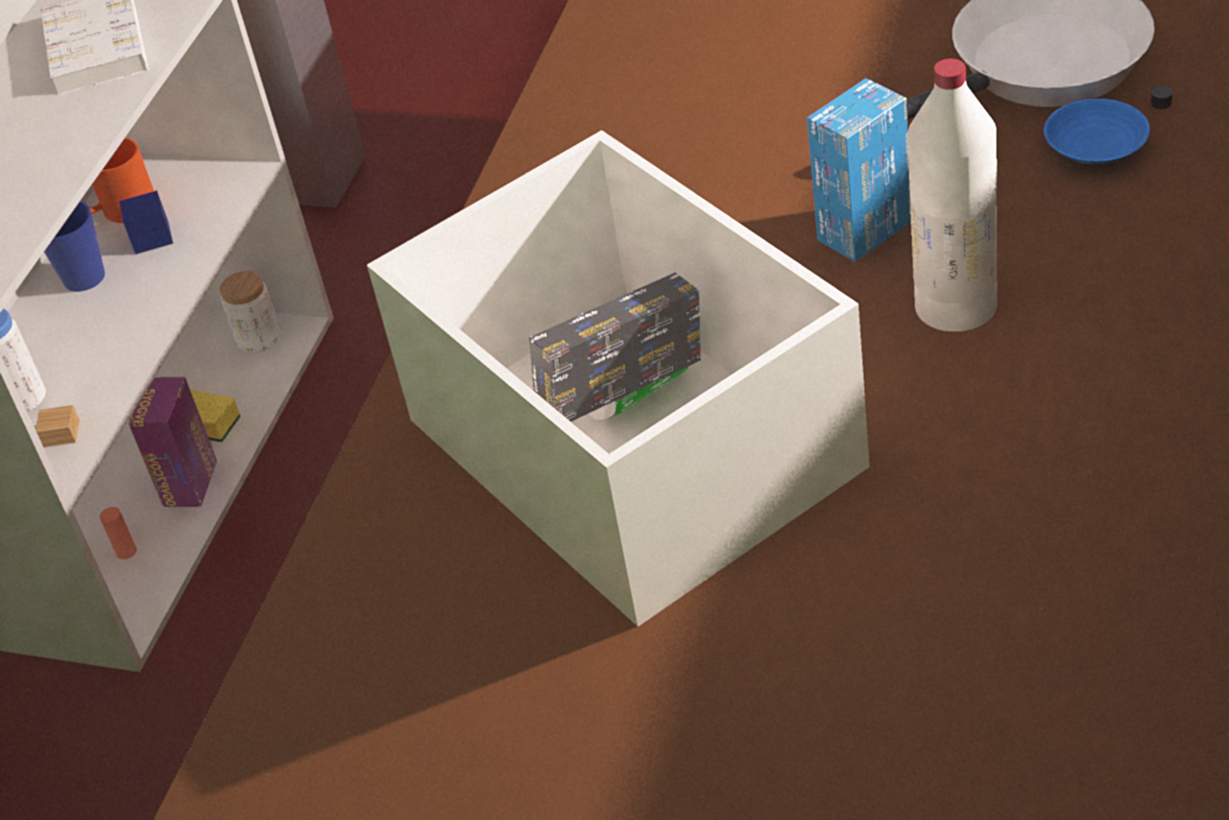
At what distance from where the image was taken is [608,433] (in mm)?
2170

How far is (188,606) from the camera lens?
116.54 inches

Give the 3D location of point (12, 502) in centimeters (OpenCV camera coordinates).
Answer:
(-78.0, 12.0, 267.5)

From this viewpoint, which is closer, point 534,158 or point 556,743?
point 556,743

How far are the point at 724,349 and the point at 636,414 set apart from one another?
117 millimetres

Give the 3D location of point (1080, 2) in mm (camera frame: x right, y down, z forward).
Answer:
(584, -510, 2587)

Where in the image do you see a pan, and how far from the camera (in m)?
(1048, 48), 2.551 m

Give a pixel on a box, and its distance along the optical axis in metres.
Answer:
(617, 347), 2.056 metres

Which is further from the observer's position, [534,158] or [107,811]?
[107,811]

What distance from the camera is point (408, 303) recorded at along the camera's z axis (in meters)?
2.036

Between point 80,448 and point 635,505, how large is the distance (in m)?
1.124

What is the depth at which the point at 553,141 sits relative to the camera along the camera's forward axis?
255.8cm

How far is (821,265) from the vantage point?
2322 mm

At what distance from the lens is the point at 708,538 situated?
197.7cm

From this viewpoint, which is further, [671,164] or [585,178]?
[671,164]

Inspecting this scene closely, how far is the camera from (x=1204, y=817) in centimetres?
174.5

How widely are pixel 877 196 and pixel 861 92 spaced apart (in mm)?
116

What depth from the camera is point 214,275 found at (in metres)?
2.976

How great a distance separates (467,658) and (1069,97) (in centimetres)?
102.8
